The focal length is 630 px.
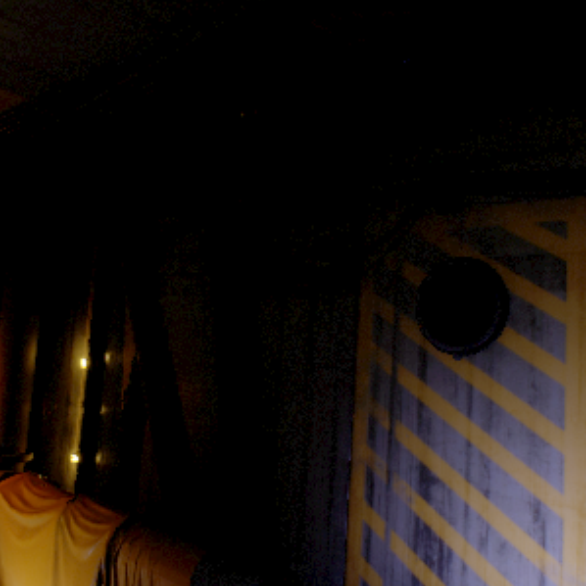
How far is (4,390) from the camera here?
8523 mm

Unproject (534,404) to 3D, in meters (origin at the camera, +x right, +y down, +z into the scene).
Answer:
(1.85, 0.86, 4.95)

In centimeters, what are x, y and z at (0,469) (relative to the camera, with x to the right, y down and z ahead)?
(-399, 239, 845)

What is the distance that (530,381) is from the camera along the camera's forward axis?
16.4 ft

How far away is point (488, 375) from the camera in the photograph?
17.1ft

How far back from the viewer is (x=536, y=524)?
4851 millimetres

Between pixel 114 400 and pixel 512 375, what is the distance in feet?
18.3

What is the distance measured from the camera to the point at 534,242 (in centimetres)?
508

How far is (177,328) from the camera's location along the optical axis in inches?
311

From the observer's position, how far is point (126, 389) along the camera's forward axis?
822 centimetres

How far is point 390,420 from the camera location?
5.75 meters

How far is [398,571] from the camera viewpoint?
555 centimetres

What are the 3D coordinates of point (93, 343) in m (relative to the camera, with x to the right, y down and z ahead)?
(-2.81, 0.70, 8.69)
